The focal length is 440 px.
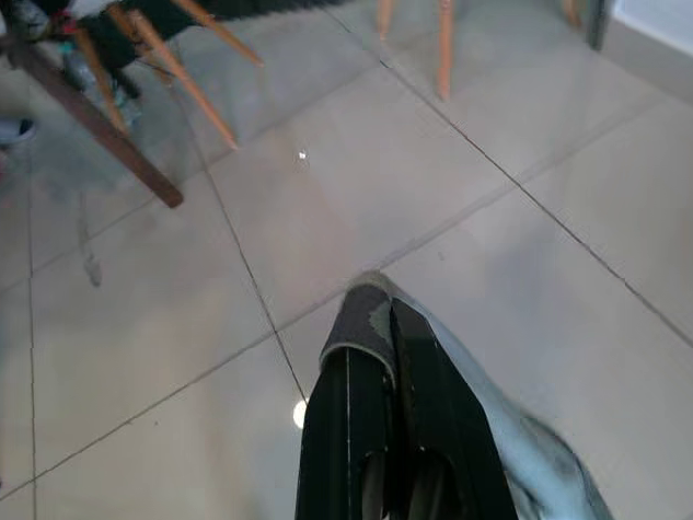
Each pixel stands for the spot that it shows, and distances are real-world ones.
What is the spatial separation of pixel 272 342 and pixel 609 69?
3.180 feet

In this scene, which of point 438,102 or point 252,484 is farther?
point 438,102

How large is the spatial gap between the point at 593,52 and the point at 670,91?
0.198 meters

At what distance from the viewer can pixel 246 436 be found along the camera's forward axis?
844 millimetres

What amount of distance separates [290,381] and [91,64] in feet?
2.927

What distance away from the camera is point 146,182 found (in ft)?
3.623

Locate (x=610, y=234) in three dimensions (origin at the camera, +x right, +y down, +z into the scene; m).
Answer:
(0.503, -0.048, 0.845)

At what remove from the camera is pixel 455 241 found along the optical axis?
2.983ft

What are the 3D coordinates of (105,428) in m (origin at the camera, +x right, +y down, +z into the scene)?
(-0.502, 0.351, 0.925)

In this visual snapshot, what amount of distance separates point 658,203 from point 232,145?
101.7 cm

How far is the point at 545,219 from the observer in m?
0.885

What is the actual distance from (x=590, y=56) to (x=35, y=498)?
1539 mm

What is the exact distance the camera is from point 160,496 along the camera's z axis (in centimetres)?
83.1

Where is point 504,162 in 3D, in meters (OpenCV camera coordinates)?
(0.344, -0.213, 0.968)

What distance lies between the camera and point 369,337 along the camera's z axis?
0.252 ft

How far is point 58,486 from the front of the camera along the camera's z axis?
0.891 meters

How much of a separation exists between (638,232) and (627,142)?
20.6 cm

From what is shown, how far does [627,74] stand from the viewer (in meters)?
0.987

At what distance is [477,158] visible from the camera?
0.993 meters

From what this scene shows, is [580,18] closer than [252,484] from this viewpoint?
No
